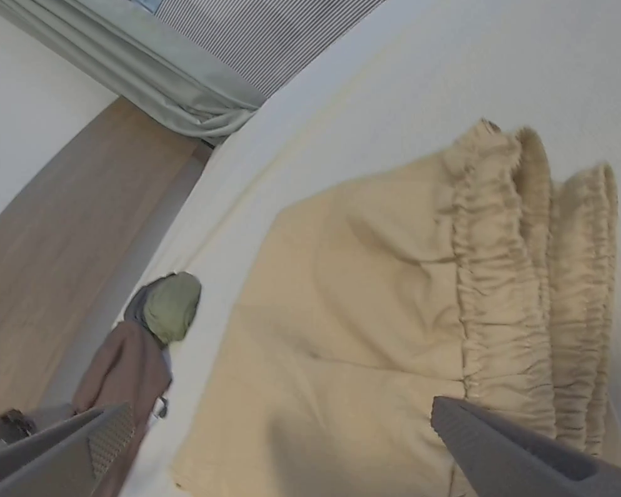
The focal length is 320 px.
[INFO] pixel (381, 296) distance from viewpoint: 153 millimeters
[INFO] depth gap pixel (193, 144) vs pixel (174, 58): 246 millimeters
[INFO] pixel (198, 366) depth (from camera): 325 millimeters
[INFO] camera range to pixel (390, 256): 158 millimeters
[INFO] farther of pixel (133, 462) and pixel (34, 492): pixel (133, 462)
[INFO] straight-line distance pixel (174, 58) to pixel (193, 144): 354 millimeters
[INFO] direct distance pixel (198, 366)–pixel (381, 296): 252 millimeters
